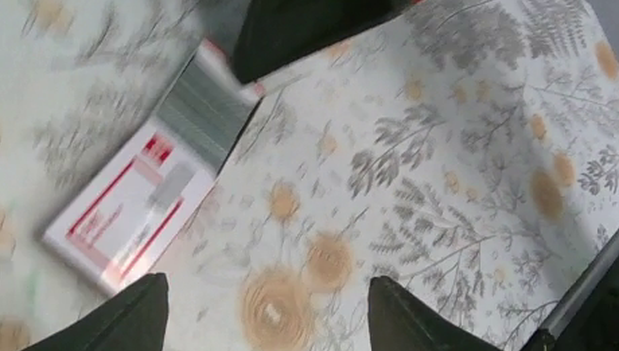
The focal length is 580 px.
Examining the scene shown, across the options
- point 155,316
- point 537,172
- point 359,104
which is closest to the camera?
point 155,316

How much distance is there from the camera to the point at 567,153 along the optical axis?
0.472m

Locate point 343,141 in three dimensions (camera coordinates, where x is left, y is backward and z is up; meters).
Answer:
(-0.018, -0.320, 0.018)

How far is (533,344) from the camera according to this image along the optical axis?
14.61 inches

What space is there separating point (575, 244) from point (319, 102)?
24.5 cm

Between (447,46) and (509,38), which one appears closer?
(447,46)

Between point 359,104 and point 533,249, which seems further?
point 533,249

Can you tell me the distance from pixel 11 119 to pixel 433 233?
23.3 centimetres

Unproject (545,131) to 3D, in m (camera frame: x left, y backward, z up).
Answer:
(-0.183, -0.463, 0.034)

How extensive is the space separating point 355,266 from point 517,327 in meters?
0.137

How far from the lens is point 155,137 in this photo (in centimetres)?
23.7

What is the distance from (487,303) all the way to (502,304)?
1.5 cm

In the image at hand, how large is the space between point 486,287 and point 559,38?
0.901 ft

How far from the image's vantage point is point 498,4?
1.558 feet

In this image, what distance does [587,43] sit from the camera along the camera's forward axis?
0.560m

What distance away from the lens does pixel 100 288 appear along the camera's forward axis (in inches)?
8.34

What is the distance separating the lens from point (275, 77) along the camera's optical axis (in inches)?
11.91

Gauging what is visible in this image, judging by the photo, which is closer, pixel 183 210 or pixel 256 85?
pixel 183 210

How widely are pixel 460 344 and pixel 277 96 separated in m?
0.219

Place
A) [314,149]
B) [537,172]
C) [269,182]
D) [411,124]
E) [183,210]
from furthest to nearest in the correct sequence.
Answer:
[537,172], [411,124], [314,149], [269,182], [183,210]

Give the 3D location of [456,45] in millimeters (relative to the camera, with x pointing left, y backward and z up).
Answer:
(-103, -420, 91)

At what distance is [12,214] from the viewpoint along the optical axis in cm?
20.3

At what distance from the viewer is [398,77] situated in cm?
36.7
